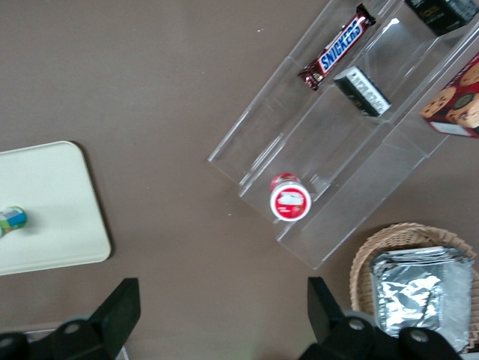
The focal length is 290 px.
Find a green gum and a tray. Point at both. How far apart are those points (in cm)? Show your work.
Green gum: pixel (12, 219), depth ≈ 58.9 cm
Tray: pixel (53, 224), depth ≈ 61.9 cm
Difference across the image ≈ 6.7 cm
Depth difference = 61.9 - 58.9 = 3.0 cm
Total distance = sqrt(difference across the image^2 + depth difference^2) = sqrt(6.7^2 + 3.0^2) = 7.3 cm
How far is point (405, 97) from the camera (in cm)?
41.1
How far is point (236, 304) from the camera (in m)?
0.64
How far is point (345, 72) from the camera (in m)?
0.40
